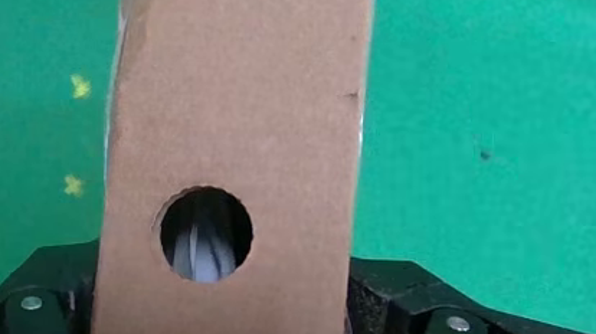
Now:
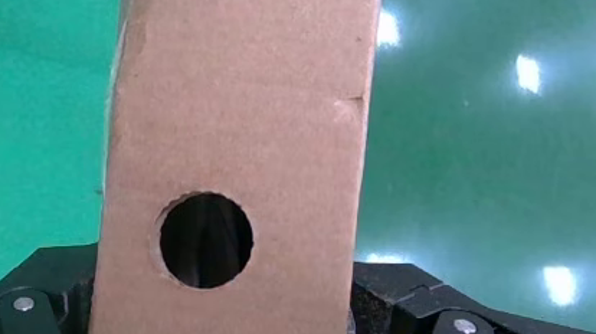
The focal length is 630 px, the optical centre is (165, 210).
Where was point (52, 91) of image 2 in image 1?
[411, 27]
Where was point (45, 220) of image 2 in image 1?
[399, 214]
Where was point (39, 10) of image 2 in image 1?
out of view
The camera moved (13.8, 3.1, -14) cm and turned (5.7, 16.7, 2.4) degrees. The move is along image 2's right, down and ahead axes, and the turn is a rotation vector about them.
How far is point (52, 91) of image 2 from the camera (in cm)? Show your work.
Same point in image 1: (411, 27)
Lens distortion: small
Corrected for the turn = (411, 27) rotated by (-5.7, -16.7, -2.4) degrees = (207, 97)
Shift in x = 207 - 52 = 155 px
Pixels from centre = 207 - 165 = 42 px
Depth = (focal length · move right - pixels from centre · move ahead) / shift = (630 · 13.8 - 42 · (-14)) / 155 = (8694 - (-588)) / 155 = 9282 / 155 = 59.9 cm
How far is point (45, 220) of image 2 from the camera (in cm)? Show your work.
Same point in image 1: (399, 214)
Lens distortion: small
Corrected for the turn = (399, 214) rotated by (-5.7, -16.7, -2.4) degrees = (207, 270)
Shift in x = 207 - 45 = 162 px
Pixels from centre = 207 - 165 = 42 px
Depth = (focal length · move right - pixels from centre · move ahead) / shift = (630 · 13.8 - 42 · (-14)) / 162 = (8694 - (-588)) / 162 = 9282 / 162 = 57.3 cm
